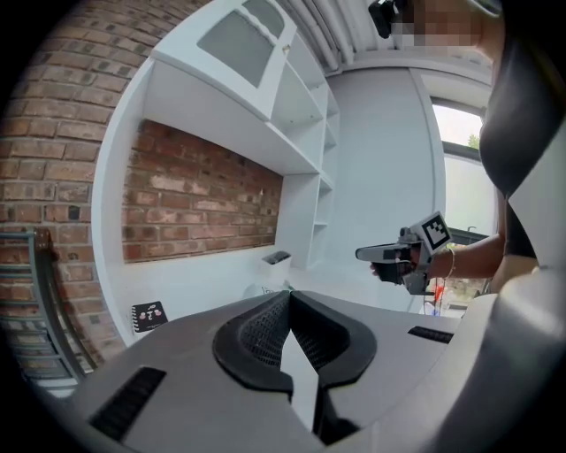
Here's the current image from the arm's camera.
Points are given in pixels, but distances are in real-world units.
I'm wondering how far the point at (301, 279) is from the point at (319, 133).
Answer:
That's roughly 74.5 cm.
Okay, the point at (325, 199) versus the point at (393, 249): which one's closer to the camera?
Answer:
The point at (393, 249) is in front.
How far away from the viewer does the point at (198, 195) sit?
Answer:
47.5 cm, roughly.
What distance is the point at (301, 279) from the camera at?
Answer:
The point at (301, 279) sits about 57.5 cm away.
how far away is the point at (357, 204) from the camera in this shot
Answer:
90.5 cm or so.
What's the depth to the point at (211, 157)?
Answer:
The point at (211, 157) sits about 48.6 cm away.
